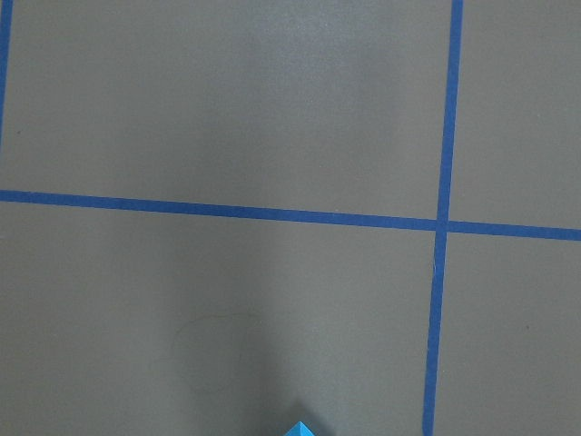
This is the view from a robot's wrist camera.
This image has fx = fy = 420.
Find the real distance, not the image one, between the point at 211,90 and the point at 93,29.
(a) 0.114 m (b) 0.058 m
a

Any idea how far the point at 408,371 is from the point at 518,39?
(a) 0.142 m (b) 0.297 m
b

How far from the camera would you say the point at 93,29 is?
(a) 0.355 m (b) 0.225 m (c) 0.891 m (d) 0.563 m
a

